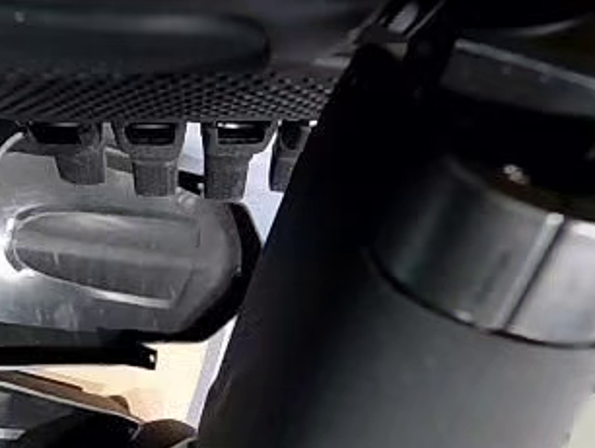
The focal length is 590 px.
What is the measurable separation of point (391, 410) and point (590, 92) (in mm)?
37

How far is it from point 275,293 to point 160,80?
0.113 feet

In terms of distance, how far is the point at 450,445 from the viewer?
6.6 centimetres

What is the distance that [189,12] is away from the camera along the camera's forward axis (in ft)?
0.18

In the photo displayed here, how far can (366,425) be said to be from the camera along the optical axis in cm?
6.6

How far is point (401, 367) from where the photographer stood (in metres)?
0.06

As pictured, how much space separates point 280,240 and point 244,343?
0.050 feet

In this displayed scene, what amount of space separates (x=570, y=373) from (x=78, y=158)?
0.399 ft

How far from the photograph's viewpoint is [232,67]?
0.215 feet

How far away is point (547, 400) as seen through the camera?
65 mm

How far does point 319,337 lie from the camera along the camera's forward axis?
67 millimetres

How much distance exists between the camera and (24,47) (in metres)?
0.06

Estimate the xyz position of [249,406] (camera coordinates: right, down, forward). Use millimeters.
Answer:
(-6, 23, 75)

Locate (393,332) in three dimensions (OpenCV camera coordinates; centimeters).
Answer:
(1.0, 1.1, 6.3)

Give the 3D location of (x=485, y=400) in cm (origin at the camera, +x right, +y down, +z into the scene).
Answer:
(1.9, 1.8, 6.4)

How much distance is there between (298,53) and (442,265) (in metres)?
0.03

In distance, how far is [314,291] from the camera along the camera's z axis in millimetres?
68
